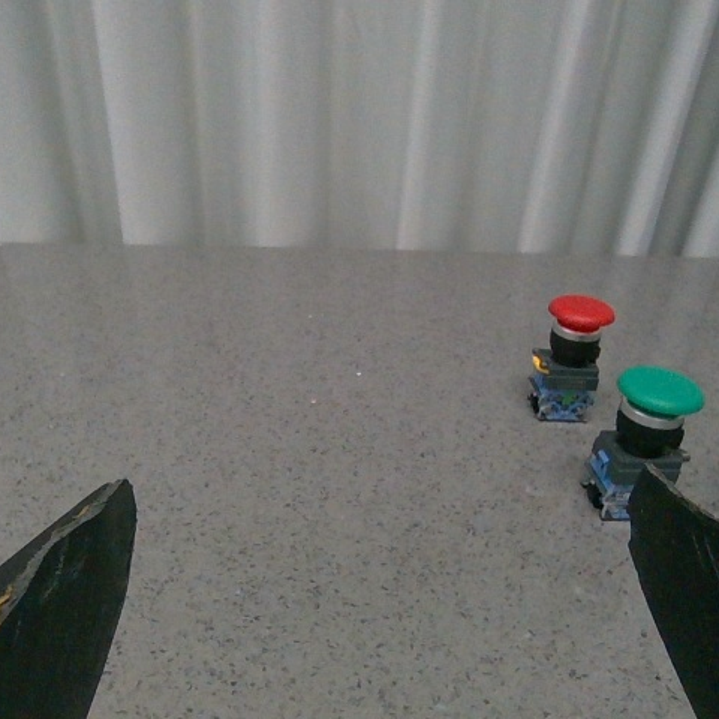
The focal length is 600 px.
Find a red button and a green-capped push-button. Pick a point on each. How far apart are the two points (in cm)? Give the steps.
Red button: at (581, 313), depth: about 35.1 cm
Green-capped push-button: at (665, 393), depth: about 27.9 cm
Gap across the image: about 4.5 cm
Depth gap = 35.1 - 27.9 = 7.2 cm
Distance = sqrt(gap across the image^2 + depth gap^2) = sqrt(4.5^2 + 7.2^2) = 8.5 cm
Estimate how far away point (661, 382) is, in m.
0.286
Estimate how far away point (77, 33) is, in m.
0.608
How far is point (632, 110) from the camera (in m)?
0.633
